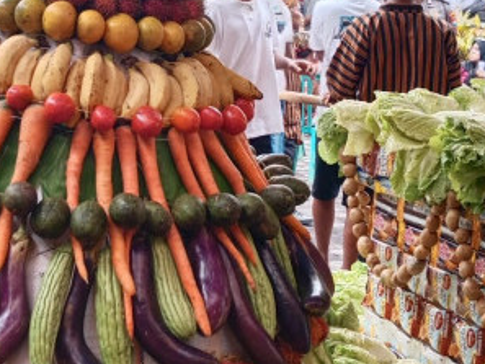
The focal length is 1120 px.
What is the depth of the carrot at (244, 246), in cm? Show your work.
Edges: (233, 225), (257, 263)
Actual size ≈ 10.8 cm
Size in pixels = √((257 − 233)² + (263 − 225)²) = 45 px
Depth = focal length × actual size / size in pixels = 1120 × 10.8 / 45 = 268.8 cm
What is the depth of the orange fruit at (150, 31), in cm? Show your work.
Edges: (150, 16), (150, 51)
Actual size ≈ 8.7 cm
Size in pixels = 51 − 16 = 35 px
Depth = focal length × actual size / size in pixels = 1120 × 8.7 / 35 = 278.4 cm
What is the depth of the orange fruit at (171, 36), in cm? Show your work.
Edges: (173, 21), (173, 55)
Actual size ≈ 8.3 cm
Size in pixels = 55 − 21 = 34 px
Depth = focal length × actual size / size in pixels = 1120 × 8.3 / 34 = 273.4 cm
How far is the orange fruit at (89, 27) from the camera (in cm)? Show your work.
Edges: (90, 9), (90, 45)
Actual size ≈ 8.6 cm
Size in pixels = 45 − 9 = 36 px
Depth = focal length × actual size / size in pixels = 1120 × 8.6 / 36 = 267.6 cm
